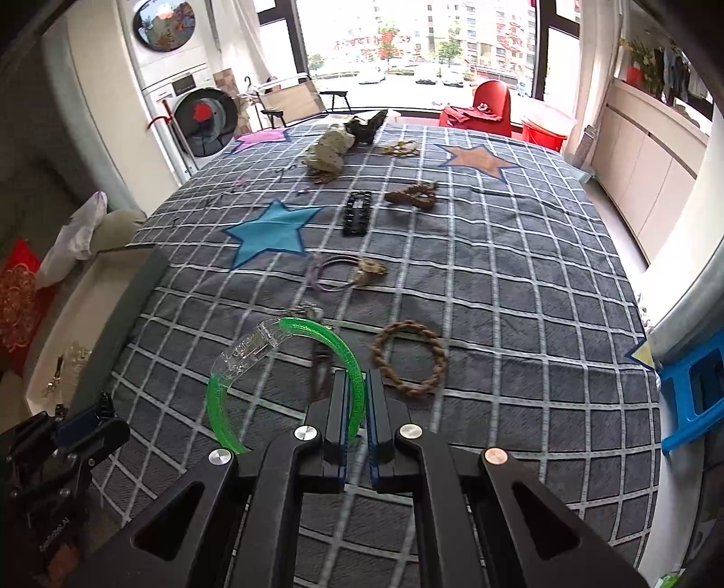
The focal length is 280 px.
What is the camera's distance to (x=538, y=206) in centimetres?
28.9

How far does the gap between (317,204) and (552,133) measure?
1755 millimetres

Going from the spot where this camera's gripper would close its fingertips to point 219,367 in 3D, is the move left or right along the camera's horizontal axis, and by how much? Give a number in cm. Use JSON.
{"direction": "left", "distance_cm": 7.0}

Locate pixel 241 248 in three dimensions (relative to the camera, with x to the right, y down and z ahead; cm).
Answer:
(-12.9, -7.0, 29.8)

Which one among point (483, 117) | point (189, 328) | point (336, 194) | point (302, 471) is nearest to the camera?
point (302, 471)

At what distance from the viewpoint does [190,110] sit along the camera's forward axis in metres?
1.153

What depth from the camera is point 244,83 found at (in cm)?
141.0

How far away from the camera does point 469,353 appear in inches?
7.66

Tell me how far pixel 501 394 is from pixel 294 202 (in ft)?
1.040

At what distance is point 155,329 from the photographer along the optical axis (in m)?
0.242

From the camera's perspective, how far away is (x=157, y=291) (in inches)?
10.90

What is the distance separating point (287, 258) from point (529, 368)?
24.1cm

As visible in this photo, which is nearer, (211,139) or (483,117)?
(483,117)

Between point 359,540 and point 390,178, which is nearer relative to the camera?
point 359,540

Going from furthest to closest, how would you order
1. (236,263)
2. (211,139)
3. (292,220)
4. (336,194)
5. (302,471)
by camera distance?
1. (211,139)
2. (336,194)
3. (292,220)
4. (236,263)
5. (302,471)

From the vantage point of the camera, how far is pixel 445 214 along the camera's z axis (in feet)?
0.953

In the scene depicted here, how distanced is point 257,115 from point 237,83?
33.5 cm

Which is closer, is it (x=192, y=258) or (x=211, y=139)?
(x=192, y=258)

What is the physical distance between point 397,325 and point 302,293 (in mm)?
91

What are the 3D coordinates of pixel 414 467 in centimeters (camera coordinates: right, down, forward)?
(1.7, 4.4, 6.8)

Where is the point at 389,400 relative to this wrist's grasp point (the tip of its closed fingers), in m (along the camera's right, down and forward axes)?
(0.012, -0.002, -0.030)

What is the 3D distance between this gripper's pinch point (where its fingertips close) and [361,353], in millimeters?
77

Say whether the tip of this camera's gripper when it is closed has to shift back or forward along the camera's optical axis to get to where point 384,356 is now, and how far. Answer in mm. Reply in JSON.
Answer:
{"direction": "forward", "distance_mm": 73}

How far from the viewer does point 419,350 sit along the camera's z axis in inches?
7.94

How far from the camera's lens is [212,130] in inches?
55.70

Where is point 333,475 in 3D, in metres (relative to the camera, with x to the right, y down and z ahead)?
(-0.006, 0.045, 0.065)

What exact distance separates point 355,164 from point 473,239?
22.5cm
